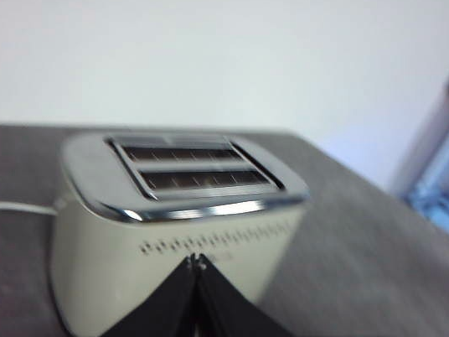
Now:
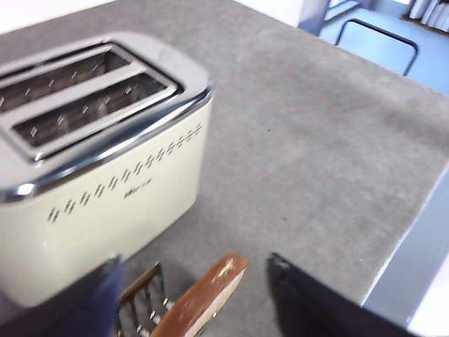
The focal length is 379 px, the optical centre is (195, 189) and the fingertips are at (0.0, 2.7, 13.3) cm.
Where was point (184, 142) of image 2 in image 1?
[270, 235]
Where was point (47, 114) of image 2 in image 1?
[166, 173]
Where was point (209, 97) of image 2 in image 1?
[303, 205]
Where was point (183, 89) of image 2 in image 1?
[282, 189]
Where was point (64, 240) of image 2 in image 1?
[142, 274]
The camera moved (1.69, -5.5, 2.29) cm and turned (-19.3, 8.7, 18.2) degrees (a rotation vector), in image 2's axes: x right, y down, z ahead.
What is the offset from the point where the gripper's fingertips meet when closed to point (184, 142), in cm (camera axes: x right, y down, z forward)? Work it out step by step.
In image 1: (270, 235)
Lens distortion: small
Corrected for the turn = (270, 235) rotated by (19.3, -8.7, -18.2) degrees = (203, 91)
Disparity in y = 91 − 142 = -51 px
Pixels from centre = 91 − 189 = -98 px
Depth = (focal length × move down − pixels from centre × move ahead) / disparity = (379 × (-5.5) − (-98) × 2.29) / (-51) = (-2084.5 − (-224.42)) / (-51) = -1860.08 / (-51) = 36.5 cm
Right of the camera = (x − centre x) × depth / focal length = (184 − 195) × 36.5 / 379 = -1.1 cm
Down from the camera = (y − centre y) × depth / focal length = (142 − 189) × 36.5 / 379 = -4.5 cm
From the fingertips = (right, down, depth) − fingertips = (-1.1, -4.5, 36.5) − (0.0, 2.7, 13.3) = (-1.1, -7.2, 23.2) cm
Would closing now pinch that exact spot? no
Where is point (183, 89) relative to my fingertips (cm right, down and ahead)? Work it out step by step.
In image 1: (282, 189)
Lens distortion: small
Corrected for the turn = (282, 189) rotated by (19.3, -8.7, -18.2) degrees = (202, 40)
Disparity in y = 40 − 89 = -49 px
Pixels from centre = 40 − 189 = -149 px
Depth = (focal length × move down − pixels from centre × move ahead) / disparity = (379 × (-5.5) − (-149) × 2.29) / (-49) = (-2084.5 − (-341.21)) / (-49) = -1743.29 / (-49) = 35.6 cm
Right of the camera = (x − centre x) × depth / focal length = (183 − 195) × 35.6 / 379 = -1.1 cm
Down from the camera = (y − centre y) × depth / focal length = (89 − 189) × 35.6 / 379 = -9.4 cm
From the fingertips = (right, down, depth) − fingertips = (-1.1, -9.4, 35.6) − (0.0, 2.7, 13.3) = (-1.1, -12.1, 22.3) cm
Would closing now pinch that exact spot? no
